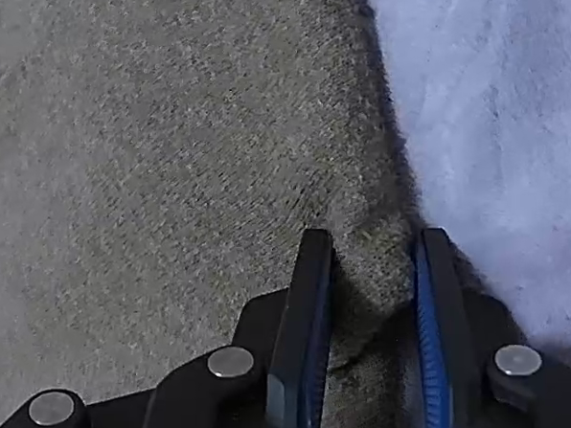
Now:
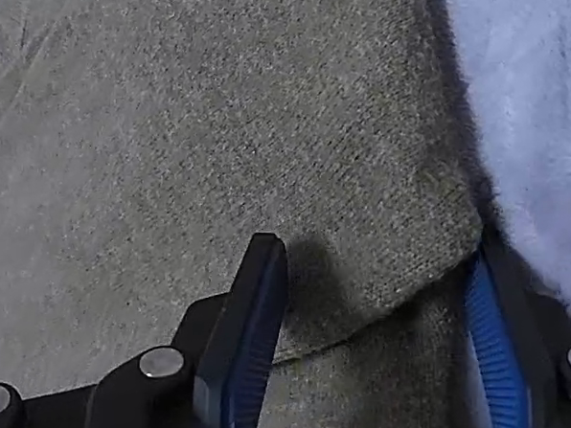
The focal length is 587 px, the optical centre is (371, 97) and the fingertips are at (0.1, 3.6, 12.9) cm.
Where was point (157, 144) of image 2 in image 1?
[110, 191]
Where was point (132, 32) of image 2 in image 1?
[82, 79]
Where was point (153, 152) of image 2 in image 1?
[106, 200]
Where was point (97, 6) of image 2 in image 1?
[48, 51]
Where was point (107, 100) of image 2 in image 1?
[61, 144]
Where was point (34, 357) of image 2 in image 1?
[1, 389]
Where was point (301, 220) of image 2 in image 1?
[262, 270]
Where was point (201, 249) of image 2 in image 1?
[156, 295]
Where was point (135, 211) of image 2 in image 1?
[90, 255]
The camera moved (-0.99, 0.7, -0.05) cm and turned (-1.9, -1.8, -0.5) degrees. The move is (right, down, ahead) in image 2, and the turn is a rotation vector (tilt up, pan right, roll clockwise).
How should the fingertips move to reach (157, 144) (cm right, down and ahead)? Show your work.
Same point in image 1: (110, 191)
Lens distortion: too large to triangulate
Estimated depth ≈ 15.0 cm
Right of the camera ≈ -5.7 cm
Down from the camera ≈ 1.3 cm
Offset = (right, down, depth) − fingertips = (-5.7, 1.3, 15.0) − (0.1, 3.6, 12.9) = (-5.8, -2.3, 2.1) cm
Between the fingers? no
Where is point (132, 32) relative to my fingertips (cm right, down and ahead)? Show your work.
Same point in image 1: (82, 79)
Lens distortion: too large to triangulate
Estimated depth ≈ 16.2 cm
Right of the camera ≈ -7.0 cm
Down from the camera ≈ -1.9 cm
Offset = (right, down, depth) − fingertips = (-7.0, -1.9, 16.2) − (0.1, 3.6, 12.9) = (-7.1, -5.5, 3.3) cm
Between the fingers? no
